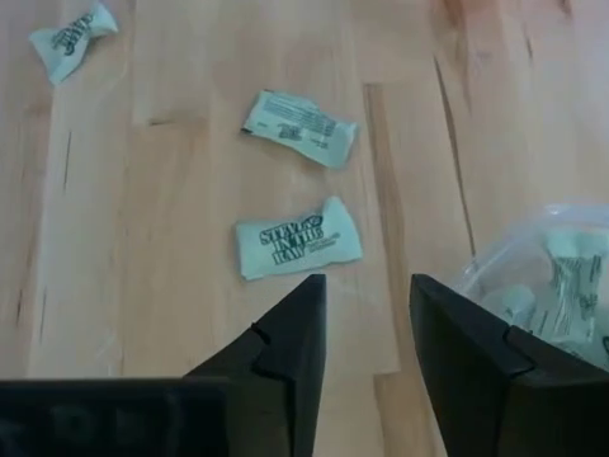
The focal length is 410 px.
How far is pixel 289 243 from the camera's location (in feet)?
0.675

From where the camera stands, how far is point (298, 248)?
0.205m

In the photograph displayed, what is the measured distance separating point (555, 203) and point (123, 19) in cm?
27.0

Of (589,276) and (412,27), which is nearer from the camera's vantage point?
(589,276)

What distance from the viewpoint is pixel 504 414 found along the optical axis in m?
0.060

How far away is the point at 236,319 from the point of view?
0.204m

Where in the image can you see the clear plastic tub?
(575,286)

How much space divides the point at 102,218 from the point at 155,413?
0.695ft

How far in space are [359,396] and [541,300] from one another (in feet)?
0.303

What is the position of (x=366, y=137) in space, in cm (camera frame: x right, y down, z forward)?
(3.4, -4.9, 22.3)

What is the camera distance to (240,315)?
0.671 ft

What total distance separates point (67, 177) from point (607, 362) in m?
0.282

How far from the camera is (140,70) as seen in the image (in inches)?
9.69

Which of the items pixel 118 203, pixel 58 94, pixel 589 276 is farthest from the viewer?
pixel 58 94

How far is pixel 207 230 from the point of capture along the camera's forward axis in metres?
0.217

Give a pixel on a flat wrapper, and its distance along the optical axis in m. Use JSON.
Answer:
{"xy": [298, 241], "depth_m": 0.205}

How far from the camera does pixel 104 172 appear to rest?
23.1cm

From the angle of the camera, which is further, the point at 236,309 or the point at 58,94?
the point at 58,94

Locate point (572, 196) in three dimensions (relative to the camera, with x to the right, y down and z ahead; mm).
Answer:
(140, -17, 204)
